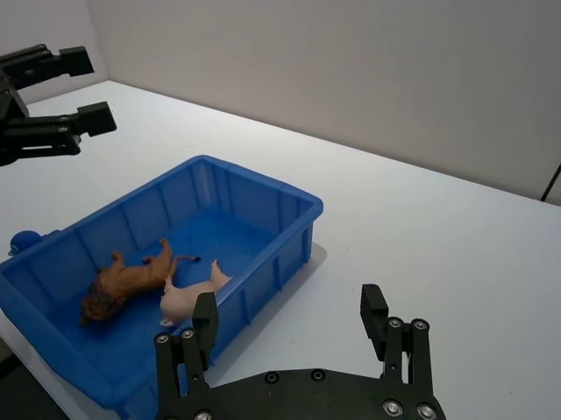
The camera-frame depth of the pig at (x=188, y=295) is 12 in.
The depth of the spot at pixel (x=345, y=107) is 21 in.
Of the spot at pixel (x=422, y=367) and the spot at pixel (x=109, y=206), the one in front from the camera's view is the spot at pixel (x=422, y=367).
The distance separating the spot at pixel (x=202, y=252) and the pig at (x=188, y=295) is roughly 3 in.
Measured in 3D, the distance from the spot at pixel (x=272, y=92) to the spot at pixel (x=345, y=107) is 6 in.
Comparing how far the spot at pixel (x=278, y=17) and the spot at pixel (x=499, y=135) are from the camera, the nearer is the spot at pixel (x=499, y=135).
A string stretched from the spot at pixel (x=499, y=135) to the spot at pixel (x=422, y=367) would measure 15 in.
